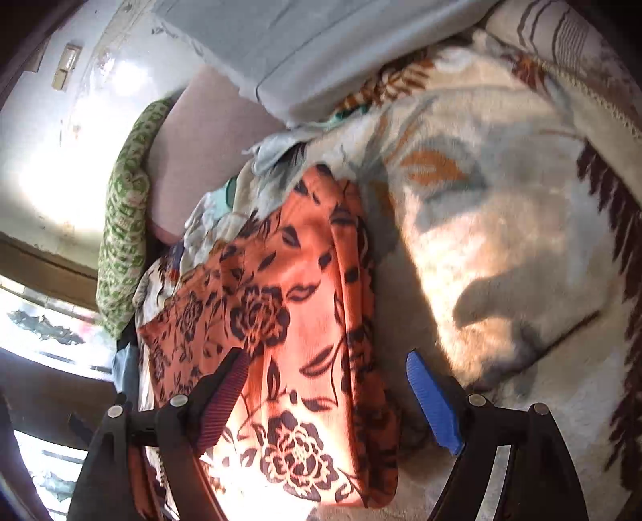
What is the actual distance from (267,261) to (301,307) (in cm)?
7.1

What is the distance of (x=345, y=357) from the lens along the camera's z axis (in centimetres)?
13.1

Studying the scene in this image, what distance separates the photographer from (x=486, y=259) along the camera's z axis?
0.118 metres

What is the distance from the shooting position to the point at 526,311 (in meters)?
0.096

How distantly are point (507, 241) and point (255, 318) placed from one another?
0.202 m

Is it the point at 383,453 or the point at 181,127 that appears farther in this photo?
the point at 181,127

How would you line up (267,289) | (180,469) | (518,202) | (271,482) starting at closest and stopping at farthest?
(180,469) → (518,202) → (271,482) → (267,289)

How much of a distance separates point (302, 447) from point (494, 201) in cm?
19.3

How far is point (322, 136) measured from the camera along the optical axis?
25.1 cm

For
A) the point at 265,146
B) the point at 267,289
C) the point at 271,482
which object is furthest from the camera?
the point at 265,146

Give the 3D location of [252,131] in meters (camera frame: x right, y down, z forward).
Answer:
(-0.107, -0.223, 0.302)

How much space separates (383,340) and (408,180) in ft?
0.374

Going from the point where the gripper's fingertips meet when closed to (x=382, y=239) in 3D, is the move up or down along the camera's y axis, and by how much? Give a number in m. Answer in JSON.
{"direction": "up", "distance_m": 0.067}

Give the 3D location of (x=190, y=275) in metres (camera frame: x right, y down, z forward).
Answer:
(-0.214, -0.011, 0.351)

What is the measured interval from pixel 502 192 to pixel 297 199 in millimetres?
151

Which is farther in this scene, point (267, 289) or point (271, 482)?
point (267, 289)

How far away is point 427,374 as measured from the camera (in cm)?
8.8

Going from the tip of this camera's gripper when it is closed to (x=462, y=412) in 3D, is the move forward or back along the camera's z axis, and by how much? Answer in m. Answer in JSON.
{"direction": "back", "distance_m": 0.064}

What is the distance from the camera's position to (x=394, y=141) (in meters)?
0.176

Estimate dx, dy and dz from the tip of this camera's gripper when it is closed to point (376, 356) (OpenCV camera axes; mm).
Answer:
(31, 11, 22)

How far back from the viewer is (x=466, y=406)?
2.63 inches

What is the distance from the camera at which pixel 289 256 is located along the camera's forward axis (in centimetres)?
20.8

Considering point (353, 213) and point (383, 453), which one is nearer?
point (383, 453)

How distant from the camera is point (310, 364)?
14.8cm

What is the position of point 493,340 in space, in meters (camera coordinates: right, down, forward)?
(0.088, 0.030, 0.106)

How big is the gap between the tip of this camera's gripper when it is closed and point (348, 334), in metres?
0.015

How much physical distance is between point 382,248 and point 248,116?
29.0 cm
